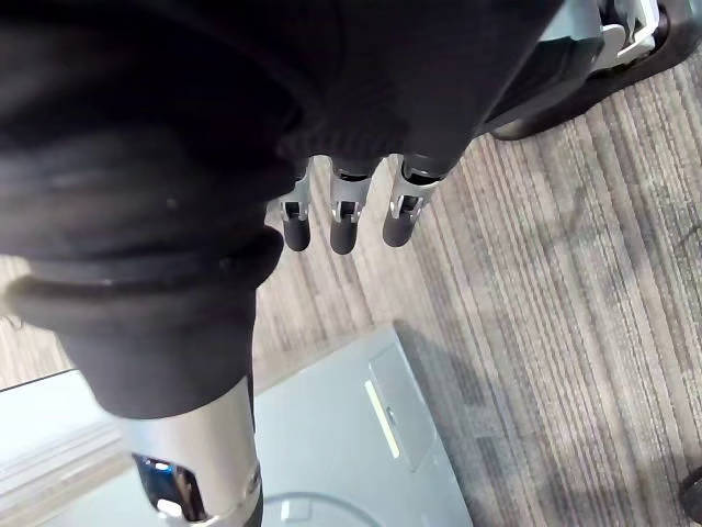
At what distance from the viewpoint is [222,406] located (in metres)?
0.066

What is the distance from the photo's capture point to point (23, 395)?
1.757ft

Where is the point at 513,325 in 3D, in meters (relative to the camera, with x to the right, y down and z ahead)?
(0.223, 0.064, 0.431)

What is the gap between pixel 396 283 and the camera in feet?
1.682

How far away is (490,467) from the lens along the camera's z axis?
1.585 ft

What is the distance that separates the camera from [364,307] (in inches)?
21.85

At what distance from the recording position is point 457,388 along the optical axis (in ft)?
1.591

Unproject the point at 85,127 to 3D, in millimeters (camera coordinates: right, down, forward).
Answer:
(-29, -17, 37)

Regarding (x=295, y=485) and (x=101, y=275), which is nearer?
(x=101, y=275)

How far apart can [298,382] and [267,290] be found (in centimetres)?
38.5

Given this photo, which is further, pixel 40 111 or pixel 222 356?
pixel 222 356

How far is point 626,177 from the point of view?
0.349m

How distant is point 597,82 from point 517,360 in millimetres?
327

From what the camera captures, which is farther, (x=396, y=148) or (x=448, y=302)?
(x=448, y=302)

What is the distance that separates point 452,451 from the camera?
50.8 centimetres

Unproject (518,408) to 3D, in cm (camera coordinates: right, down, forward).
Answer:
(23.8, 17.9, 44.8)

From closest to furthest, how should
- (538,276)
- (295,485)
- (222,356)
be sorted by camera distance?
(222,356), (295,485), (538,276)

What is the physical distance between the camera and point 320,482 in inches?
11.59

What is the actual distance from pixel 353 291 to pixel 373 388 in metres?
0.197

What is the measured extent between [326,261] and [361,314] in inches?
4.38

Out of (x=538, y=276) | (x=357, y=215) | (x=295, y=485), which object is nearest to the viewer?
(x=357, y=215)

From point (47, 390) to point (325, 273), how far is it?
51.6 centimetres

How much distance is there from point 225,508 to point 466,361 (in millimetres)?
453
